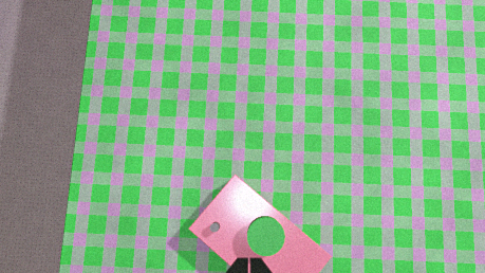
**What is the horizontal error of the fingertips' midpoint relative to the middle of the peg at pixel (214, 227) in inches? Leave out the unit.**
1

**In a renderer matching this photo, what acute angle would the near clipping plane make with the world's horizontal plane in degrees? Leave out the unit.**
11

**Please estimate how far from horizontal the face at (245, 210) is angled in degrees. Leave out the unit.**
0

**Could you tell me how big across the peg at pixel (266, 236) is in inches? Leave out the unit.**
1

